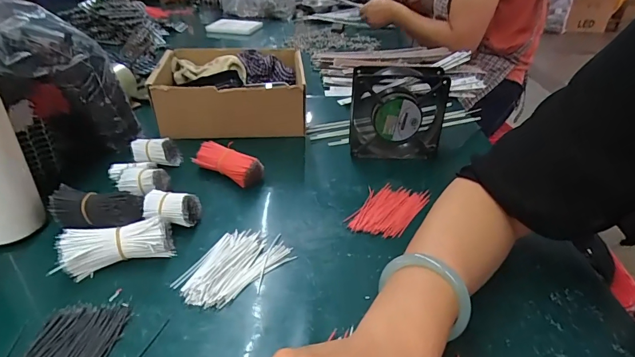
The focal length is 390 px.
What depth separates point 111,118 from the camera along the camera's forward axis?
49.4 centimetres

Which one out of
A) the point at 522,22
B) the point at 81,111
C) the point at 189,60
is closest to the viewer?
the point at 81,111

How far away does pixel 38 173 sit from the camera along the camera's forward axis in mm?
467

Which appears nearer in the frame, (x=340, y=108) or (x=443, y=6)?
(x=340, y=108)

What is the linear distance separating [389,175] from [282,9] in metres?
0.988

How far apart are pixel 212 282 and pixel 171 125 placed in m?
0.285

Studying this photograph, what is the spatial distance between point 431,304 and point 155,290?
23.1cm

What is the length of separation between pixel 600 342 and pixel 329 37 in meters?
0.970

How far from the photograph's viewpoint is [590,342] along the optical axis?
307mm

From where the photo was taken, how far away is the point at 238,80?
58.9 centimetres

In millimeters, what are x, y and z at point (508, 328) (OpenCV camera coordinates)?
(154, 121, 318)

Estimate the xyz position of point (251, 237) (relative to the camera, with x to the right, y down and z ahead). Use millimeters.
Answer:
(-65, 59, 393)

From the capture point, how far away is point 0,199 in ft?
1.169

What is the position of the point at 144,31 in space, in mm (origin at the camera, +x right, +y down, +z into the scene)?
(-421, -358, 957)

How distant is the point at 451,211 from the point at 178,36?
951 mm

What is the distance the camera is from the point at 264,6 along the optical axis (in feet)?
4.318

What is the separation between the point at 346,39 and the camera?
3.578 ft

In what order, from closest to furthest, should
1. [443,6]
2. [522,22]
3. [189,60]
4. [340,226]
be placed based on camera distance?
[340,226], [189,60], [522,22], [443,6]

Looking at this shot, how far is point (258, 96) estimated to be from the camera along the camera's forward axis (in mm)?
523

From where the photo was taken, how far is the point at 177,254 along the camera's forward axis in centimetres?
38.1

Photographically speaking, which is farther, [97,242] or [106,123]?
[106,123]

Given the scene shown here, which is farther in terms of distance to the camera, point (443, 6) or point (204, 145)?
point (443, 6)

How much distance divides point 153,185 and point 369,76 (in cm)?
28.0
